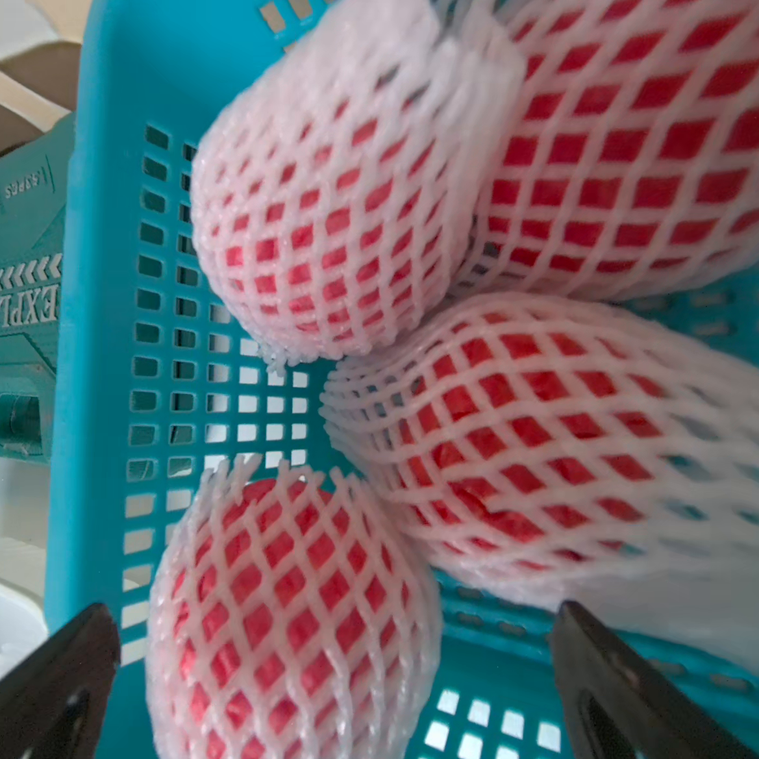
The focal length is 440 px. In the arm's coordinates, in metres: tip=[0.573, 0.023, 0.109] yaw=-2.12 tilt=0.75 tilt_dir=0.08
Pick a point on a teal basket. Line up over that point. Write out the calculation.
Teal basket: pixel (170, 398)
Spot straight below the gripper: (330, 629)
Offset right in the image: about -0.070 m
Offset up in the image: about 0.052 m
Image right, in the arm's axes = (cos(yaw), sin(yaw)) = (cos(-2.12), sin(-2.12)) = (-0.522, -0.853)
Image up, in the arm's axes = (-sin(yaw), cos(yaw)) = (0.853, -0.522)
Move = offset right * image right + offset up * image up = -0.070 * (-0.522, -0.853) + 0.052 * (0.853, -0.522) = (0.081, 0.033) m
Target = tip + move = (0.573, 0.023) + (0.081, 0.033) = (0.654, 0.056) m
Distance to move = sqrt(0.081^2 + 0.033^2) = 0.087 m
Lined up already (within 0.02 m)? 0.087 >= 0.02, so no
